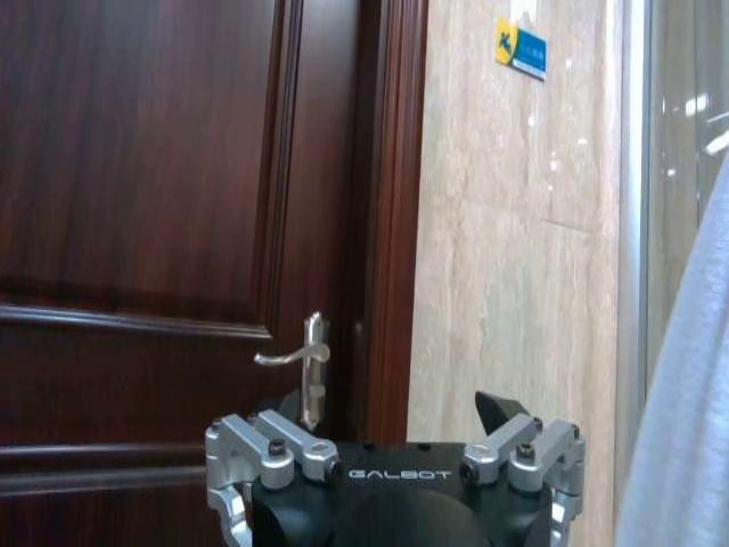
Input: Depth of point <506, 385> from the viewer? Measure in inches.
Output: 25.3 in
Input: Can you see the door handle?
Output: yes
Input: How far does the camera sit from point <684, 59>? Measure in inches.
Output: 33.2 in
